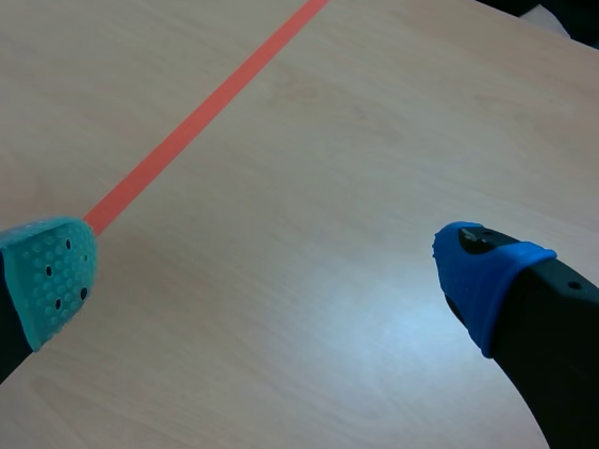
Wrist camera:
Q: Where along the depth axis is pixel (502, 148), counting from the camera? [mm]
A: approx. 417mm
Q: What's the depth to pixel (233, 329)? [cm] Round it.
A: approx. 29cm
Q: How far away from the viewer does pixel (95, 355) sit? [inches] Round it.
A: approx. 11in
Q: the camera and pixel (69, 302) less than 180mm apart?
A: yep
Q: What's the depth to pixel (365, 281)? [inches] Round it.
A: approx. 13in
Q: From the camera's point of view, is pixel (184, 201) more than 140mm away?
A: yep
